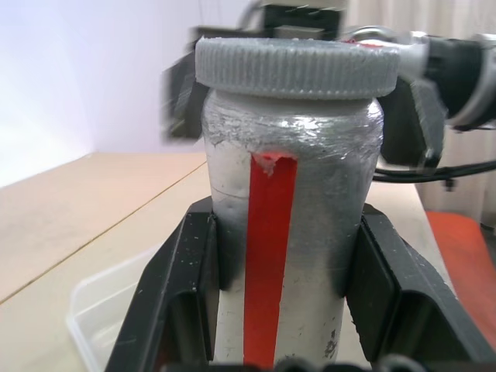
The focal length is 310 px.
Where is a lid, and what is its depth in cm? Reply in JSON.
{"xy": [296, 67], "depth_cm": 5.7}
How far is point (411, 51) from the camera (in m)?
0.202
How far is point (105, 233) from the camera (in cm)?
38.9
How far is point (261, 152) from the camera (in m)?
0.062
